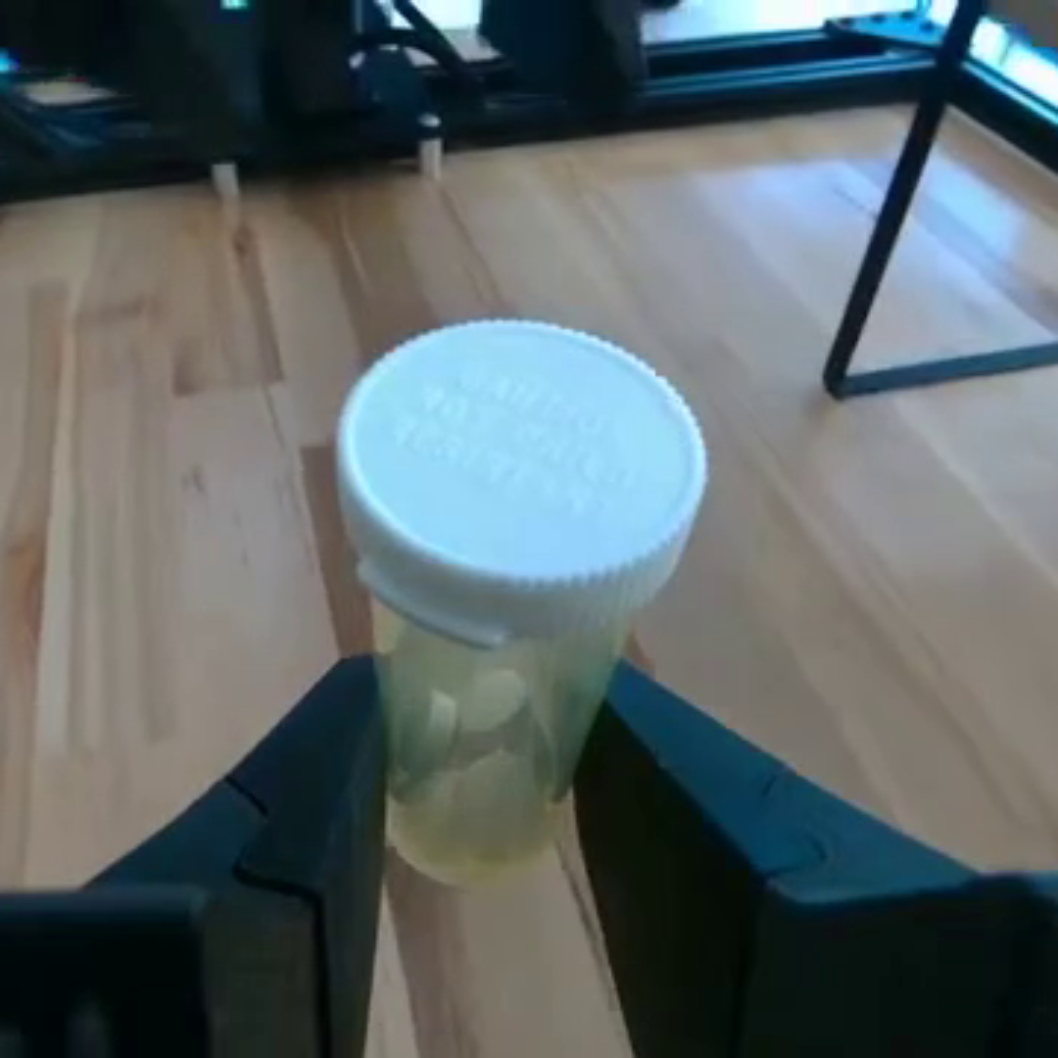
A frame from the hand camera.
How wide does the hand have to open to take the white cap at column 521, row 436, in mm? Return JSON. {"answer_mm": 27}
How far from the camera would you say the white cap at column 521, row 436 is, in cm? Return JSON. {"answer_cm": 7.1}
